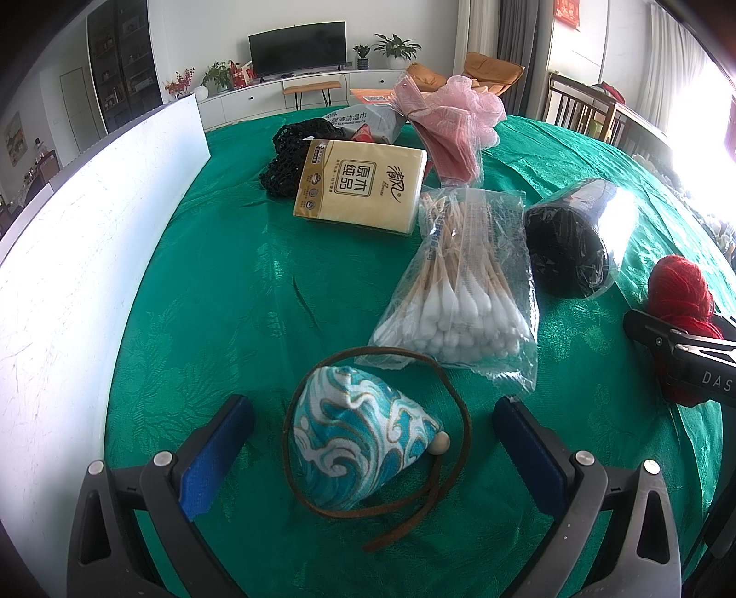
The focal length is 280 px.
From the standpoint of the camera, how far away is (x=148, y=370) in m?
0.11

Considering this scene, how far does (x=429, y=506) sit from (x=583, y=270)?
128mm

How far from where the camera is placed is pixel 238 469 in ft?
0.29

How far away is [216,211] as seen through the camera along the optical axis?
0.19 meters

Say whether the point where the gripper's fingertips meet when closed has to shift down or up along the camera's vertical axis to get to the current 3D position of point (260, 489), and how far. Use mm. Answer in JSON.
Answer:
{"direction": "down", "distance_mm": 30}

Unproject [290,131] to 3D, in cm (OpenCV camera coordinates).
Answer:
(-7.3, -16.6, 20.7)

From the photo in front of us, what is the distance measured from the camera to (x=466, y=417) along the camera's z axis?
0.331ft

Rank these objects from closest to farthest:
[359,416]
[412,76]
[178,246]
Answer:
[359,416] < [178,246] < [412,76]

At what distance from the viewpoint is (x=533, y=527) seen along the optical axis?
73 millimetres

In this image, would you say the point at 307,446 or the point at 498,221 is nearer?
the point at 307,446

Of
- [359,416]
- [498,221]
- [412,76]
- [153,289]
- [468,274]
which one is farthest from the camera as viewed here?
[412,76]

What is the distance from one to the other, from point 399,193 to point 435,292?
3.01 inches

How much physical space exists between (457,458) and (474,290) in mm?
63

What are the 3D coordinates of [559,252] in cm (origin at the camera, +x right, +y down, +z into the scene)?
(9.8, -3.4, 12.3)

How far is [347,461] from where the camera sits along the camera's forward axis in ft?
0.23

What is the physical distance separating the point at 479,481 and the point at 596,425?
0.07 m

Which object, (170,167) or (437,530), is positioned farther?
(170,167)

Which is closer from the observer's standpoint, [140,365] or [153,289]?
[140,365]

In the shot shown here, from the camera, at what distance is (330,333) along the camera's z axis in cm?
12.5

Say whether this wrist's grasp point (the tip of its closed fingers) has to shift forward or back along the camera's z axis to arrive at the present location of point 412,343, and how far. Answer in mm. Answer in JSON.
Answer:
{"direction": "back", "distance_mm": 37}

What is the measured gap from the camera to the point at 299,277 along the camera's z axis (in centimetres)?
14.5

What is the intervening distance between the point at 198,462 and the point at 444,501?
8.3 centimetres

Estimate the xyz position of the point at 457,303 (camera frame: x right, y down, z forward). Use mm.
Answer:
(29, -5, 95)

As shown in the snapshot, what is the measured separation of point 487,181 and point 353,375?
0.22m

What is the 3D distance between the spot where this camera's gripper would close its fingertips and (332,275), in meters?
0.06

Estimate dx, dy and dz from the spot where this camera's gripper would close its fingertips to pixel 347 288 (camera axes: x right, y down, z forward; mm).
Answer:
(-12, -49, 10)

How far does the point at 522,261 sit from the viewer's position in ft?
0.36
